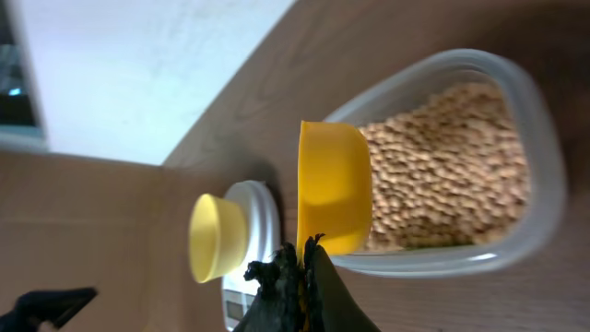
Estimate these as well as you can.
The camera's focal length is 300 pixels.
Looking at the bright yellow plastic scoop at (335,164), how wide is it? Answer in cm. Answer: Somewhere near 3.2 cm.
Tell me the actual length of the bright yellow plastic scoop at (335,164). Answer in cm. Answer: Estimated 5.8 cm.
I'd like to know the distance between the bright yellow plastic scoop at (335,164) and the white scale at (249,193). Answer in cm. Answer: Best guess: 29.7 cm.
